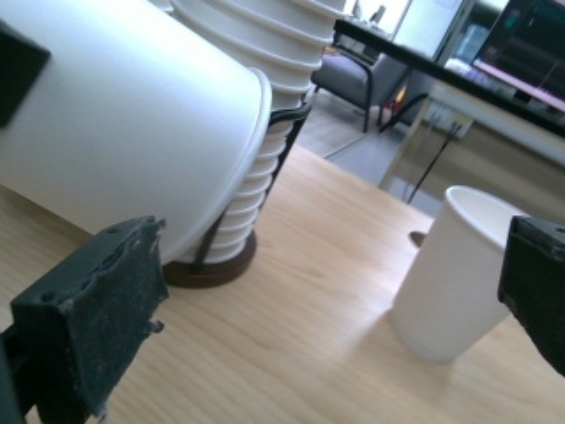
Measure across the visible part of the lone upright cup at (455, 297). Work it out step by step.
Actual span ≈ 13.2 cm
Edge pixels: (426, 360), (501, 200)
Apparent span = √((501 − 426)² + (360 − 200)²) = 177 px
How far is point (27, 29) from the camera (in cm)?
9.2
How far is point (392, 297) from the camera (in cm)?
32.9
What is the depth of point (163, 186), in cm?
11.5
